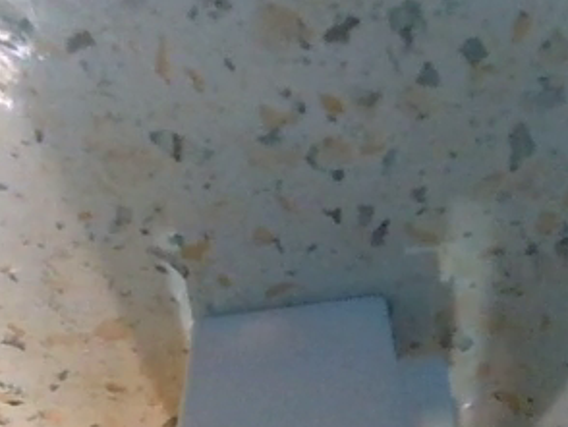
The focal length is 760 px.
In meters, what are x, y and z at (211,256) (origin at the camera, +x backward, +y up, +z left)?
(-0.071, -0.004, 0.007)

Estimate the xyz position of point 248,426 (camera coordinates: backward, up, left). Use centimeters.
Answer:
(-6.2, -1.8, 0.3)

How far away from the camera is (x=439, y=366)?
70 millimetres

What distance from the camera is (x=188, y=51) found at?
6.0 cm

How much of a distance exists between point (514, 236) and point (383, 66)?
2.1cm

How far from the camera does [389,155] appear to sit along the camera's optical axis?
6.5cm

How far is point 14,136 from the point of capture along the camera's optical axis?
0.210 ft

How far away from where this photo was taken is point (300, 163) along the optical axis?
6.5 centimetres

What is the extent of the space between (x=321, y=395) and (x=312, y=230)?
0.015 metres

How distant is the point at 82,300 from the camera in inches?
2.90

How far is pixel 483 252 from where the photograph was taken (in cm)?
7.0

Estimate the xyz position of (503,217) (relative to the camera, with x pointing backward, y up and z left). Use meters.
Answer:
(-0.068, 0.000, -0.020)

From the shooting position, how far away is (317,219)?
0.224 feet

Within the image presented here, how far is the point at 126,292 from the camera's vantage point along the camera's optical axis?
0.073 m

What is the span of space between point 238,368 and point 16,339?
2.4 centimetres
